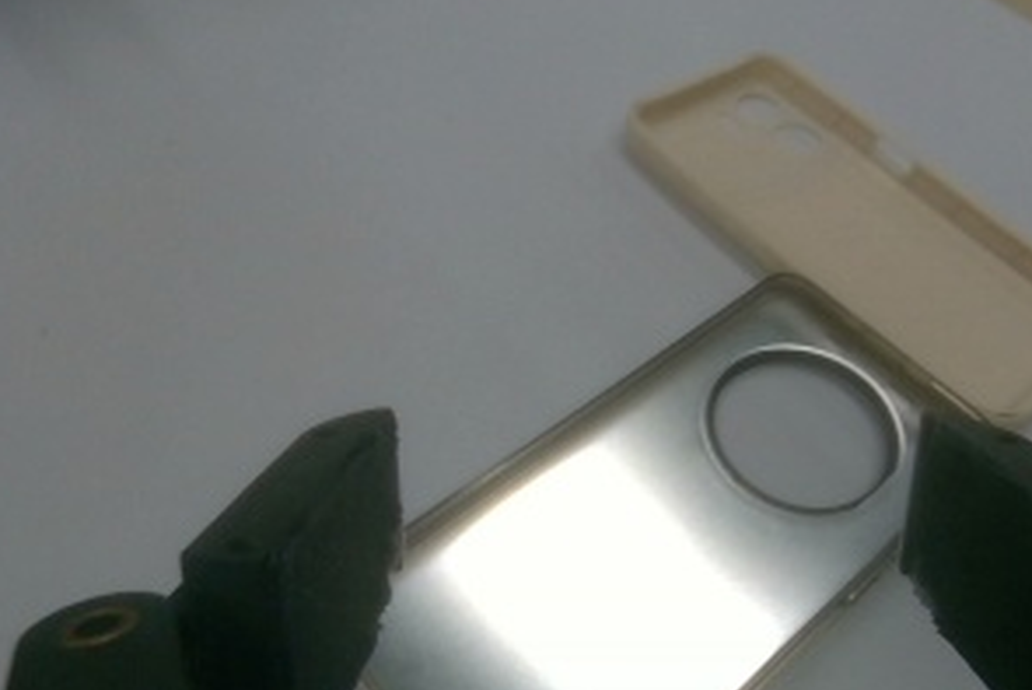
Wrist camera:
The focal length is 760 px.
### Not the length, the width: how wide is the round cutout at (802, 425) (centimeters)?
5.3 centimeters

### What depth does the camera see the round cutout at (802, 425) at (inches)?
8.4 inches

